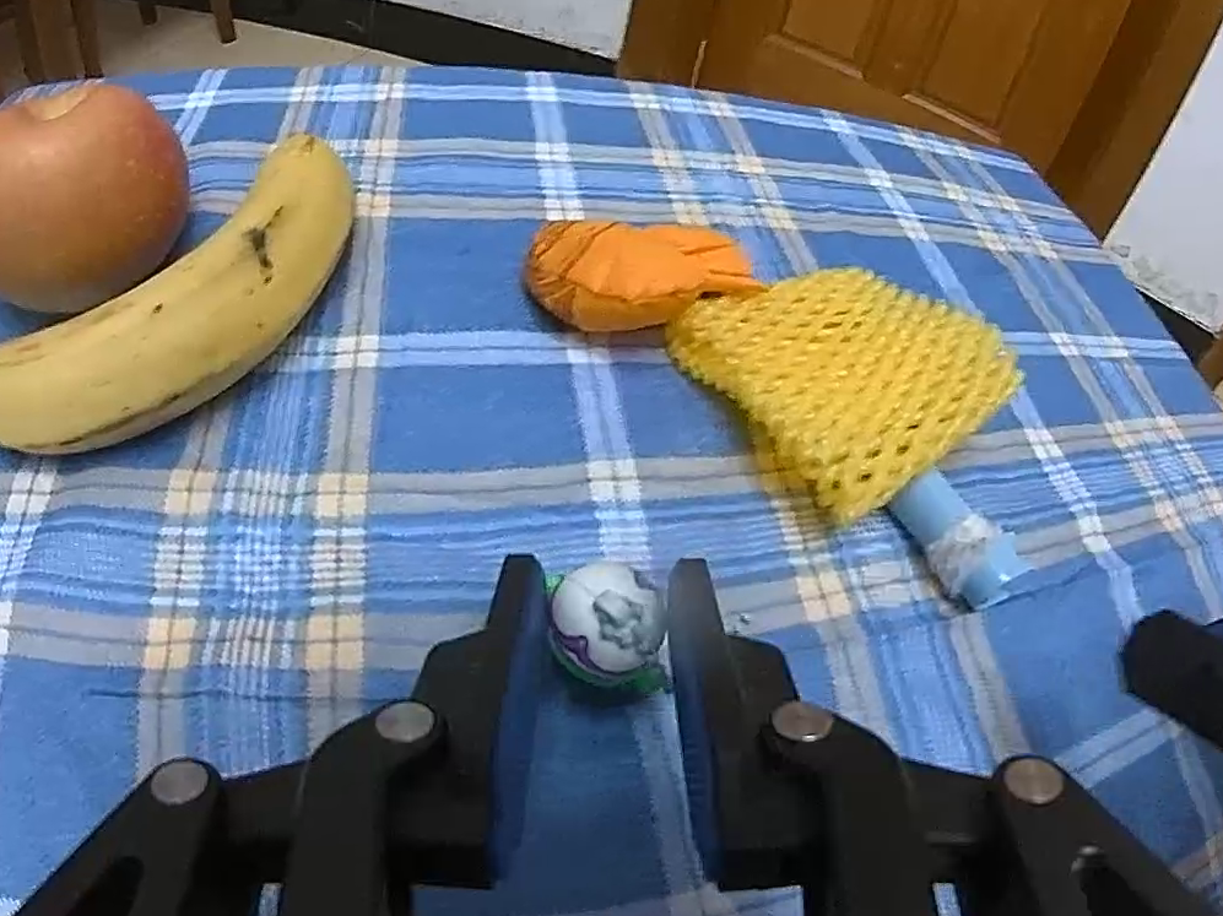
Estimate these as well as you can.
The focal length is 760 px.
Which is safer from a crop that removes the top part of the photo, the banana or the round fruit at <70, 204>? Return JSON.
Answer: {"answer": "the banana"}
Taking the top-left corner as the origin, which would have the maximum y pixel coordinate, the round fruit at <70, 204> or the banana? Return JSON.
Answer: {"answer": "the banana"}
